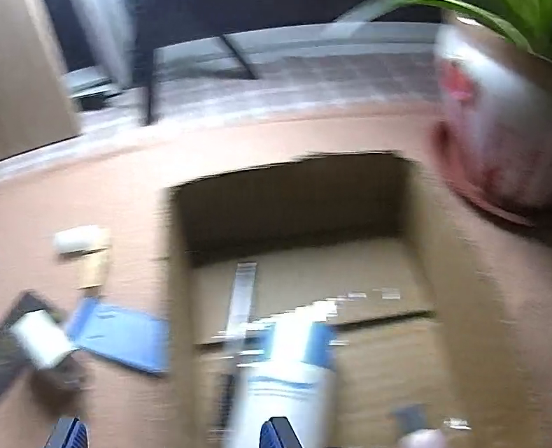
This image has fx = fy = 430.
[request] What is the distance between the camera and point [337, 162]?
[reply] I'd estimate 28.1 centimeters.
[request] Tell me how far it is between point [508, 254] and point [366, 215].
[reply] Roughly 11.9 centimeters in a straight line.
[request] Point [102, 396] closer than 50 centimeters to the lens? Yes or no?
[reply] yes
